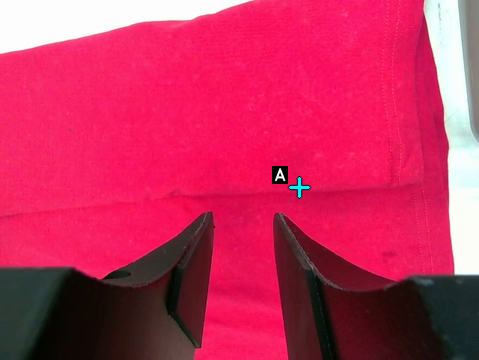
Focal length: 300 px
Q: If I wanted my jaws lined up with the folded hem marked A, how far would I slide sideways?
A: right 4 cm
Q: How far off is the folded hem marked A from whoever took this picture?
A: 22 cm
